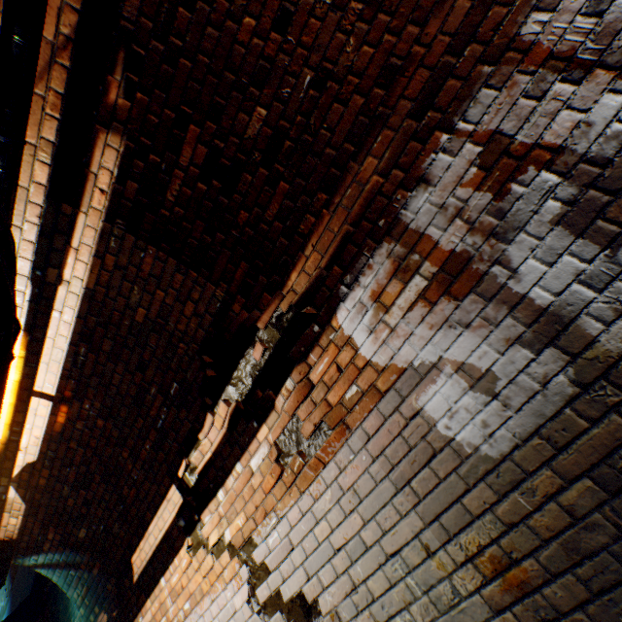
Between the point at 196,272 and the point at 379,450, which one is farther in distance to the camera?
the point at 196,272

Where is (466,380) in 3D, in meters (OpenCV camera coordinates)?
(0.72, 0.32, 1.44)

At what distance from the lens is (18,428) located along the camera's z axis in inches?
127

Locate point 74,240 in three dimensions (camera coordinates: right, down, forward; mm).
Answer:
(-1853, -552, 2436)

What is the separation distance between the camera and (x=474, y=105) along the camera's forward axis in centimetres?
148

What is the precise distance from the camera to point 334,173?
6.29ft

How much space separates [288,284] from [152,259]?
1.19 m

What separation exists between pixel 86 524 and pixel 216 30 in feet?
17.0

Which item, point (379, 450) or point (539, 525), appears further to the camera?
point (379, 450)

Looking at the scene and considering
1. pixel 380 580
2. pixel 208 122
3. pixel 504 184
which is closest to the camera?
pixel 504 184

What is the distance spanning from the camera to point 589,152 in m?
1.21

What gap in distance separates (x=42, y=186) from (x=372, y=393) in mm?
2691

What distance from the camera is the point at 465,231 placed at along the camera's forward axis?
1.48 m

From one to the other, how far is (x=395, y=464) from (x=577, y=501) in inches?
29.1

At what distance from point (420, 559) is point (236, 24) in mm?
3136

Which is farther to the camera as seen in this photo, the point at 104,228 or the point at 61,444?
the point at 61,444

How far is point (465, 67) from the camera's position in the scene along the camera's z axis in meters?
1.51

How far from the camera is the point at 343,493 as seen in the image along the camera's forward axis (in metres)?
1.84

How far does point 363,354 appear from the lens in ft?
5.91

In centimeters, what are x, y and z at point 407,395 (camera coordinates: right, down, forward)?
(50, 44, 162)

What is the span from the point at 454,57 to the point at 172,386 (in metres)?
3.04

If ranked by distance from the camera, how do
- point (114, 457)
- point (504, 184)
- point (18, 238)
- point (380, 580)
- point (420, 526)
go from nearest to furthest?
point (504, 184) → point (420, 526) → point (380, 580) → point (18, 238) → point (114, 457)

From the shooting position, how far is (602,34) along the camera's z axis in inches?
47.3
